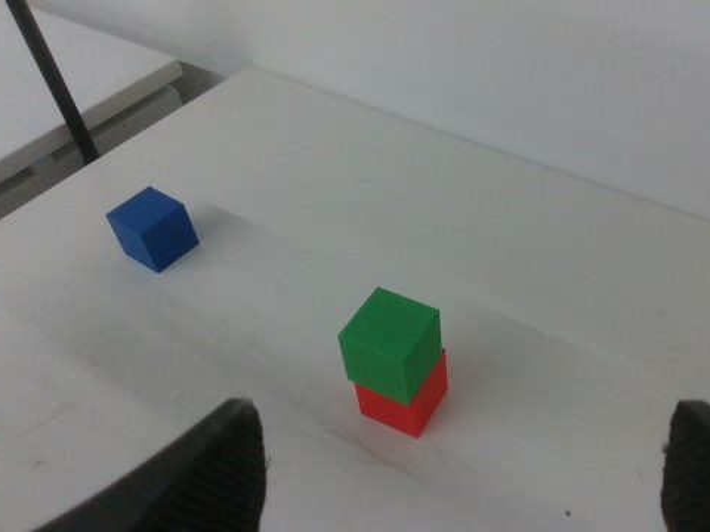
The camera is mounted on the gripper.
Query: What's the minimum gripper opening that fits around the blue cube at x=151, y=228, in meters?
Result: 0.074 m.
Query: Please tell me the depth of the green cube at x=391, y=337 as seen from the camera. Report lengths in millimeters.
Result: 443 mm.
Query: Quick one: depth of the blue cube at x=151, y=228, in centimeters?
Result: 59.0 cm.
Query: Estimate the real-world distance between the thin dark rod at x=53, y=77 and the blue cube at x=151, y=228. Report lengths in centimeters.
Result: 28.0 cm.
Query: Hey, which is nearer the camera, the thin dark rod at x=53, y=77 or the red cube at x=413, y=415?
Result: The red cube.
